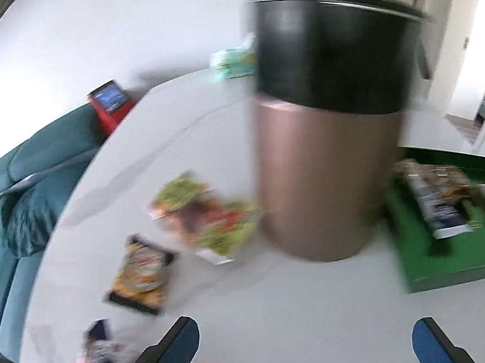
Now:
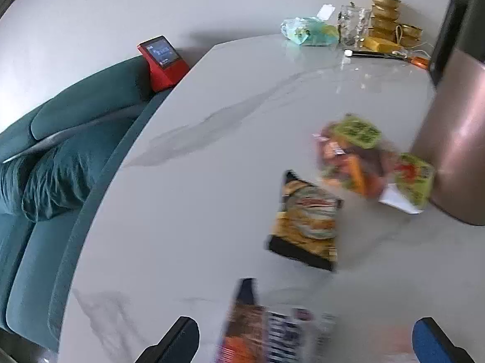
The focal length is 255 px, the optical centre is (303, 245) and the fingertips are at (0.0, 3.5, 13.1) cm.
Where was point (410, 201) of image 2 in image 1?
[217, 252]
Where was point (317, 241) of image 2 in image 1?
[142, 293]
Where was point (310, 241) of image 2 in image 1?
[137, 293]
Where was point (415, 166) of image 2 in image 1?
[238, 212]
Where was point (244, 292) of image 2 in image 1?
[95, 331]
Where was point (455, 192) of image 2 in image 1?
[287, 232]
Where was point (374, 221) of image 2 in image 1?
[200, 270]
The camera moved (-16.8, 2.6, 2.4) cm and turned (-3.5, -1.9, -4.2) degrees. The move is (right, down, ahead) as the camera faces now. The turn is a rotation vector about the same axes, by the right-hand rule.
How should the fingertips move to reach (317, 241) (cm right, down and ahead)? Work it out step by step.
In image 1: (142, 293)
Lens distortion: too large to triangulate
Depth: about 20.0 cm
Right of the camera = (x - centre x) * depth / focal length = (317 - 303) * 20.0 / 255 = 1.1 cm
Down from the camera = (y - centre y) * depth / focal length = (241 - 245) * 20.0 / 255 = -0.3 cm
Offset = (right, down, depth) - fingertips = (1.1, -0.3, 20.0) - (0.0, 3.5, 13.1) = (1.1, -3.8, 6.9) cm
If I closed now, would that point be between the fingertips? no
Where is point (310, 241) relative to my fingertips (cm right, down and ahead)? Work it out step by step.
In image 1: (137, 293)
Lens distortion: too large to triangulate
Depth: about 19.7 cm
Right of the camera = (x - centre x) * depth / focal length = (310 - 303) * 19.7 / 255 = 0.5 cm
Down from the camera = (y - centre y) * depth / focal length = (241 - 245) * 19.7 / 255 = -0.3 cm
Offset = (right, down, depth) - fingertips = (0.5, -0.3, 19.7) - (0.0, 3.5, 13.1) = (0.5, -3.8, 6.6) cm
If I closed now, would that point be between the fingertips? no
